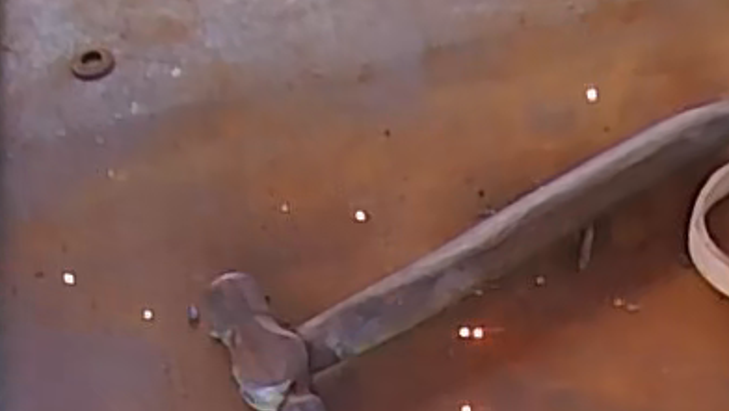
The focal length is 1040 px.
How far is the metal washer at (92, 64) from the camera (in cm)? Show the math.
Endpoints: (69, 64), (115, 64)
Actual span ≈ 2.7 cm
Span in pixels = 115 − 69 = 46 px
Distance = focal length × actual span ÷ span in pixels = 1040 × 2.7 ÷ 46 = 61.0 cm
